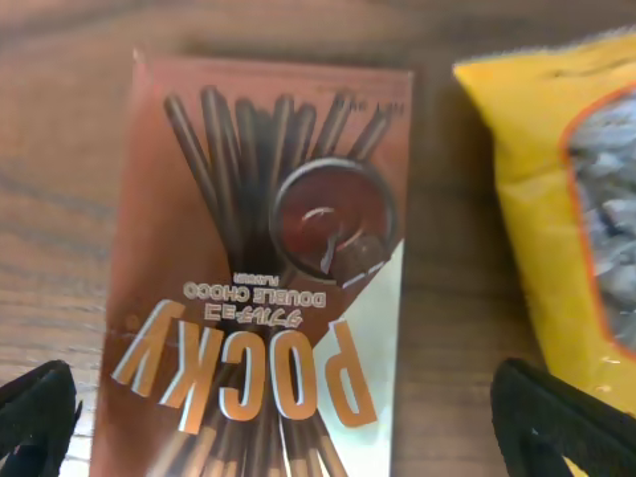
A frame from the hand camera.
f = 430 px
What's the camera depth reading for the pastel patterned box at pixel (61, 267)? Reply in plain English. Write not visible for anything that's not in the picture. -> not visible
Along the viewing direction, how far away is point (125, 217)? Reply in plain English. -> Approximately 10.8 centimetres.
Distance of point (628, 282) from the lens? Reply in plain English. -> Close to 11.2 centimetres.
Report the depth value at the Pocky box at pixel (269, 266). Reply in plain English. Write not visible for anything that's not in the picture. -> Looks like 10.8 centimetres.
